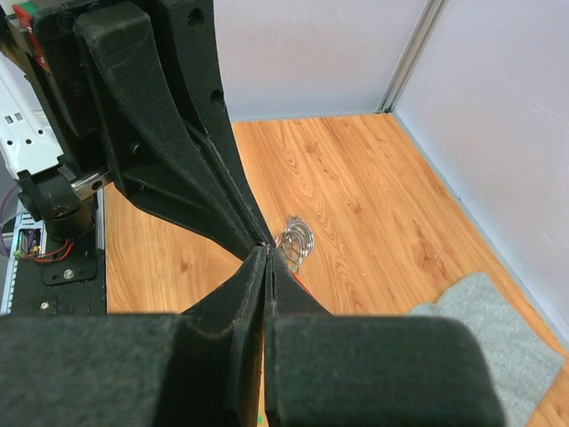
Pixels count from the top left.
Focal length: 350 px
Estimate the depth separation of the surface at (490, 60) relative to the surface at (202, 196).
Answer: around 52.2 cm
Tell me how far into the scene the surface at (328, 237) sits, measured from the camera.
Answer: around 64.1 cm
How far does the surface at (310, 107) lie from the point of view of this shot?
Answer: around 90.8 cm
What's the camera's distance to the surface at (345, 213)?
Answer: around 68.6 cm
